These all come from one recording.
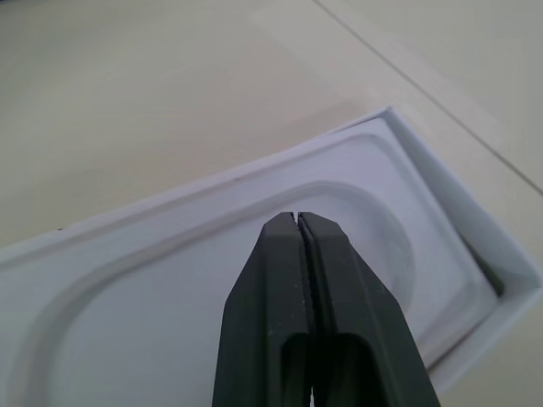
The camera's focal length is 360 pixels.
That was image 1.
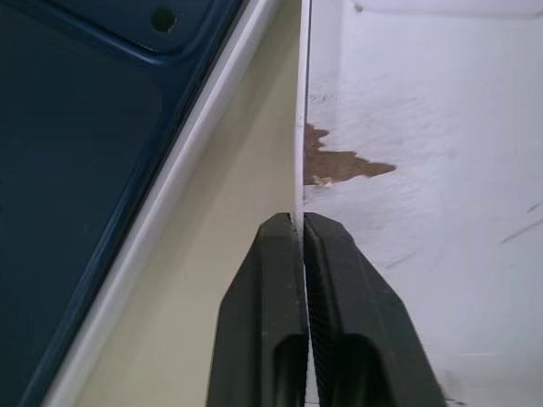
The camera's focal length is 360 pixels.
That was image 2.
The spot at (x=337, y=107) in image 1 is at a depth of 18.7 cm.
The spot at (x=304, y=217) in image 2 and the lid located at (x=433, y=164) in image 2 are 5.6 cm apart.
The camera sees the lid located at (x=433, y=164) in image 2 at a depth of 12.1 cm.
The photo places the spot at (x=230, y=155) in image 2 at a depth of 13.8 cm.
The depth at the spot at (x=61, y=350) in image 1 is 9.4 cm.
